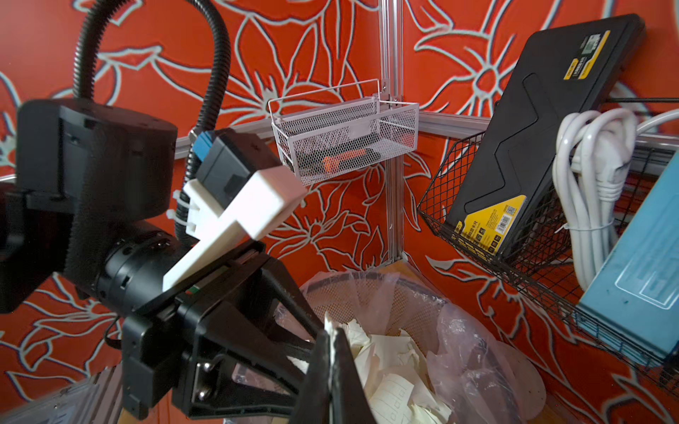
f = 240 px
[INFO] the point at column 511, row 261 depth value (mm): 267
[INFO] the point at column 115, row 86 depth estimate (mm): 388
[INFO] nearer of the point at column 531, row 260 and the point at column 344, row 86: point at column 531, row 260
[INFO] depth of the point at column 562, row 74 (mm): 238
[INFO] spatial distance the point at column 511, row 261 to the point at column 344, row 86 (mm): 440
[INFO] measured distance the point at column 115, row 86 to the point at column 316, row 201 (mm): 420
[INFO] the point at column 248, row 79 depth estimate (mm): 455
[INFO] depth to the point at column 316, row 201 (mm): 609
